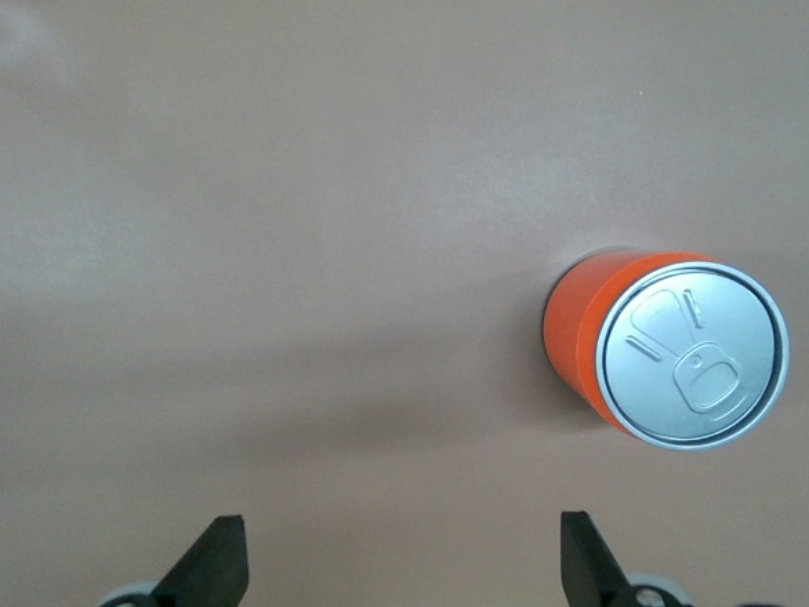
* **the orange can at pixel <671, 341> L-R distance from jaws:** right 21.0 cm
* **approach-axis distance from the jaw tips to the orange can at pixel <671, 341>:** 29.0 cm
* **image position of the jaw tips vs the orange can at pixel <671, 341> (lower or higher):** lower
